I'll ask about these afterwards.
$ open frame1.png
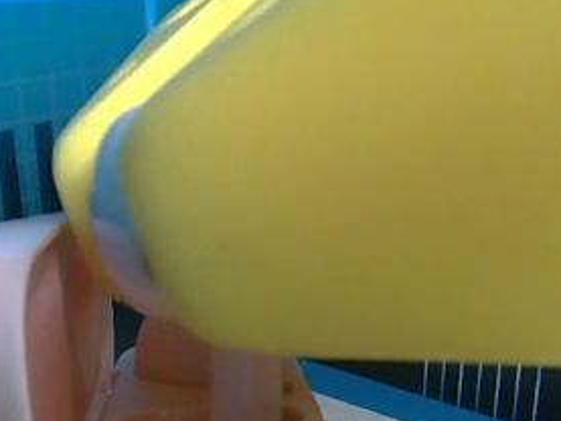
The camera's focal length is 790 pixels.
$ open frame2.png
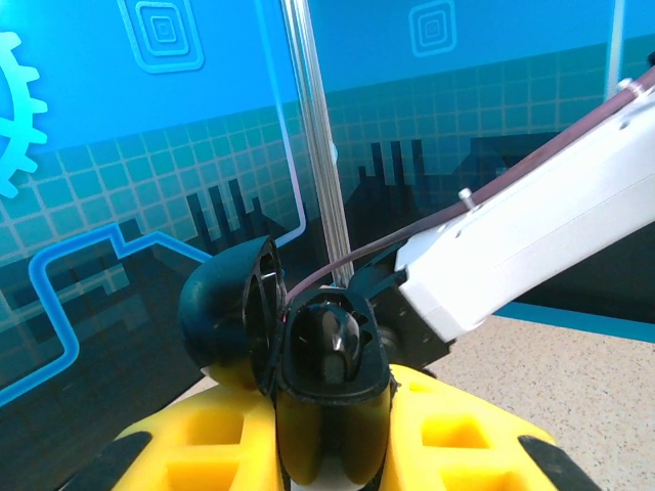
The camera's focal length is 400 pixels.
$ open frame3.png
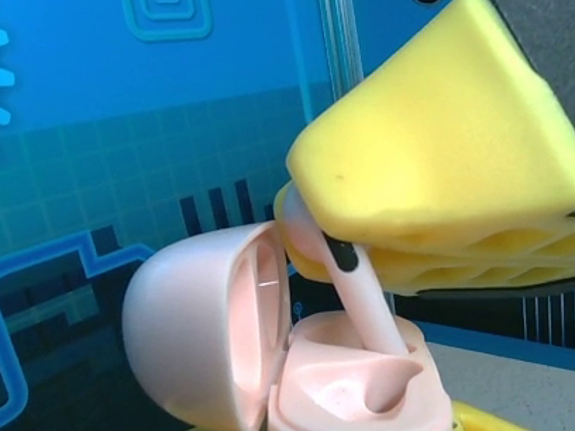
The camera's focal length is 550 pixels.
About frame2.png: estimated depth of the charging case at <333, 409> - 65 millimetres
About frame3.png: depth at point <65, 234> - 580 millimetres
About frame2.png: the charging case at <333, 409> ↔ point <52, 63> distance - 577 millimetres
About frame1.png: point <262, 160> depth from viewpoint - 43 millimetres
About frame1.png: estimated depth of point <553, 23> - 37 millimetres
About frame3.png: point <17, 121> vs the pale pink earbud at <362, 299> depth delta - 473 millimetres
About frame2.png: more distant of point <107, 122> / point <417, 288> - point <107, 122>
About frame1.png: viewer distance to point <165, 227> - 46 millimetres
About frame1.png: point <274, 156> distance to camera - 42 millimetres
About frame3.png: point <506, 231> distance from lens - 75 millimetres
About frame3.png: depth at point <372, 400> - 66 millimetres
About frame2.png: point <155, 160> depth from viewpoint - 580 millimetres
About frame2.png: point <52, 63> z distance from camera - 471 millimetres
